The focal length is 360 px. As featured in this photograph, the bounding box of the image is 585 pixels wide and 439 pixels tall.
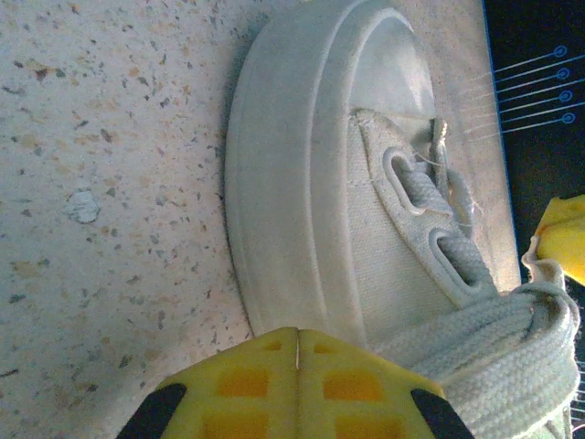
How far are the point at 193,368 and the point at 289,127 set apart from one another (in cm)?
6.7

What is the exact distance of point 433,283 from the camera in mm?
105

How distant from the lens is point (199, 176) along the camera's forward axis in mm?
115

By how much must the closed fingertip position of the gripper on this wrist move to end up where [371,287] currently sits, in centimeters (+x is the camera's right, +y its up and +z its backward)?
(2.1, 1.5, -0.8)

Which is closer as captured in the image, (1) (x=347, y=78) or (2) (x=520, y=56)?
(1) (x=347, y=78)

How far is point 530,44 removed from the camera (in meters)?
0.61

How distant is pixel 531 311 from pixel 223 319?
0.10 m

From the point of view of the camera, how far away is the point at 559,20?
0.58 m

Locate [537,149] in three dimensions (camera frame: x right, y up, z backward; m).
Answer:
(0.432, 0.123, -0.622)

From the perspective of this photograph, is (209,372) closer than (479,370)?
Yes

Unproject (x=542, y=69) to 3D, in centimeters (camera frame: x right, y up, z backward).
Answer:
(42.9, 25.5, -60.3)

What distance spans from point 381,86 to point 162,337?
100mm

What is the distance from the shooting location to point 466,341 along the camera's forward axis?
97mm

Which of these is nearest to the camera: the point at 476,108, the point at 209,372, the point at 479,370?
the point at 209,372

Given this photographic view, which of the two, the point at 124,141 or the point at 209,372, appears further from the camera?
the point at 124,141

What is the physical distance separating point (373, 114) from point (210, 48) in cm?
6.2

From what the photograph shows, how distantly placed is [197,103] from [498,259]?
47.5cm

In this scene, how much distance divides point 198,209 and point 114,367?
5.0 centimetres

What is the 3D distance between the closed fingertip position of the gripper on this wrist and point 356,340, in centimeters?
1.8

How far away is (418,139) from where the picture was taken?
12.8 cm

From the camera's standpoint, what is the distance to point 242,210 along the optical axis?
11.1 centimetres

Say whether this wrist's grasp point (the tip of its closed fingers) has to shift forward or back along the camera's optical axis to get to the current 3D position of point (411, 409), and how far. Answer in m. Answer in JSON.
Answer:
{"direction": "back", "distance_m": 0.035}

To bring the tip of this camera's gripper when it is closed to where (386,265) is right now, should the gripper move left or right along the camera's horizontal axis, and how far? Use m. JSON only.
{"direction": "right", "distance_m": 0.026}

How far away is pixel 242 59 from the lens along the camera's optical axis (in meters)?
0.14

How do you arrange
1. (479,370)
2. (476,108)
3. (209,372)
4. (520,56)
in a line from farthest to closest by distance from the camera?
1. (520,56)
2. (476,108)
3. (479,370)
4. (209,372)

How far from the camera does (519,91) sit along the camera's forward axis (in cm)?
62.7

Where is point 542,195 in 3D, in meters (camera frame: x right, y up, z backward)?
(0.444, 0.042, -0.626)
